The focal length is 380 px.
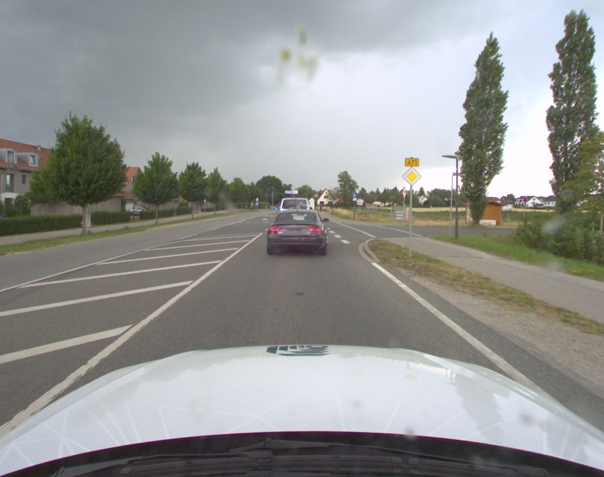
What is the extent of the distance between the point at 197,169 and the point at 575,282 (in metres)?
43.6

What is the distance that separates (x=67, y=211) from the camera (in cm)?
3573

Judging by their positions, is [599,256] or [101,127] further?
[101,127]

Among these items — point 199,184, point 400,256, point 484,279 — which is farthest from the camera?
point 199,184

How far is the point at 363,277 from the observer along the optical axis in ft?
26.2

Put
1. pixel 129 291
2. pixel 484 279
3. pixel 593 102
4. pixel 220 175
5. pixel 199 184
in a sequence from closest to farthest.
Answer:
pixel 129 291 → pixel 484 279 → pixel 593 102 → pixel 199 184 → pixel 220 175

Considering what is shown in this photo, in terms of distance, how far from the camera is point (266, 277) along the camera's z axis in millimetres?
8130

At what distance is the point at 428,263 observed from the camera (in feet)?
32.1

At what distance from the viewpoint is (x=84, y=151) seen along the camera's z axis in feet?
72.7

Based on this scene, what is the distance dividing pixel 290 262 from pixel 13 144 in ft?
191

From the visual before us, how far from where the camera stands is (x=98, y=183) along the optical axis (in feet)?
74.1

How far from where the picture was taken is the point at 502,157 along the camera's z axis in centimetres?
2949

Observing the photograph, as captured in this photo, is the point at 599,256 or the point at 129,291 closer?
the point at 129,291

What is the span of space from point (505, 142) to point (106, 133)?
29.3 m

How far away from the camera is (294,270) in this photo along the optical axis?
28.9ft

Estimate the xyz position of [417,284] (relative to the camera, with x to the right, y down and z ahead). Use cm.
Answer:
(214, 83, 724)

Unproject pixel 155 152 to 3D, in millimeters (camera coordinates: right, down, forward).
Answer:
(-14164, -8173, 35292)

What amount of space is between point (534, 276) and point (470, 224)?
24.1 m

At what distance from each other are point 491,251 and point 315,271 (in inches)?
337

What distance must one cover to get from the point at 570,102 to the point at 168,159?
3489 cm

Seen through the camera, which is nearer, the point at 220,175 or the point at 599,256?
the point at 599,256

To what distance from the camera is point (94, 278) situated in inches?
318

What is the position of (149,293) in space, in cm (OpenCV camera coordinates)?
(-270, 93, 672)
